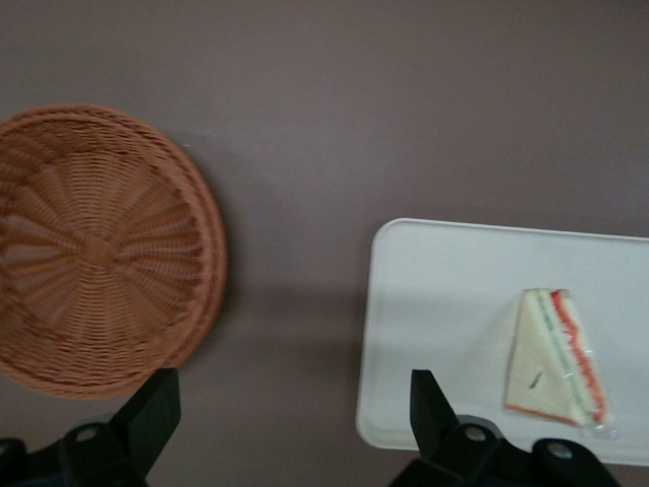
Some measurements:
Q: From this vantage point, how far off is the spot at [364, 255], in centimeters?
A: 44.1 cm or so.
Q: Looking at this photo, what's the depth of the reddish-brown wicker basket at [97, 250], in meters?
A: 0.424 m, roughly.
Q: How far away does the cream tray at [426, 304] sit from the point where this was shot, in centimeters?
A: The cream tray at [426, 304] sits about 44.3 cm away.
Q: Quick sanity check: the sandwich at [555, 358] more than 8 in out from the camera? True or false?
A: True
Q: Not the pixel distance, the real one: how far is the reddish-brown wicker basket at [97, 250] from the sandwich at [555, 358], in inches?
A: The distance is about 19.8 in.
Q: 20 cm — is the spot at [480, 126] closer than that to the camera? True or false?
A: False
